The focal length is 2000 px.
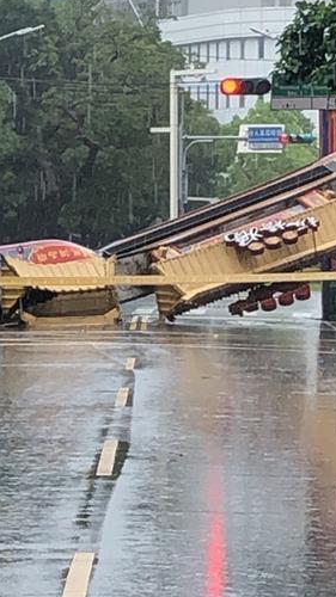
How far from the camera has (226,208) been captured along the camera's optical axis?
40.9m

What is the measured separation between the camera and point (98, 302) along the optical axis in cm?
4199

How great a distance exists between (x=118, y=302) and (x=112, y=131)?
29940 millimetres

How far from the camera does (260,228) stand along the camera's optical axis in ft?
123

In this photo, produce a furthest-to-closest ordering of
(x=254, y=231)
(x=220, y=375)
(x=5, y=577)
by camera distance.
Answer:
(x=254, y=231)
(x=220, y=375)
(x=5, y=577)

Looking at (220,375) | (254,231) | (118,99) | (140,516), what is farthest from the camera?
(118,99)

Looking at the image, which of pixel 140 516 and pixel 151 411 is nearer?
pixel 140 516

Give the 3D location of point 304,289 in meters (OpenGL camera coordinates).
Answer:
(2.75, 0.18, -40.32)

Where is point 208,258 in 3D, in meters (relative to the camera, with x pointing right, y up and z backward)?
(0.77, 0.76, -37.95)

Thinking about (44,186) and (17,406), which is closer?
(17,406)

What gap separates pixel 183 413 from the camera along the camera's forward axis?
20452mm

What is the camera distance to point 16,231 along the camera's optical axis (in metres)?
75.9

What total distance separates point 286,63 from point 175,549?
26.1ft

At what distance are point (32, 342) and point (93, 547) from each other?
73.6ft

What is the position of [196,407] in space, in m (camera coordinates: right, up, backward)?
(0.31, -1.16, -21.25)

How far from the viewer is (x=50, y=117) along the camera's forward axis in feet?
231

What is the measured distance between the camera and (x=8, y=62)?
2827 inches

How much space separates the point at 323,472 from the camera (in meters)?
15.7

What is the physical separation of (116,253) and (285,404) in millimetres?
18238

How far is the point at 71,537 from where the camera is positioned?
12.0 metres

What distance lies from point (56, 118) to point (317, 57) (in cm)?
5248

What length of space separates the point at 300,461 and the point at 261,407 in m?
5.08

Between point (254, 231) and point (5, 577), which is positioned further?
point (254, 231)
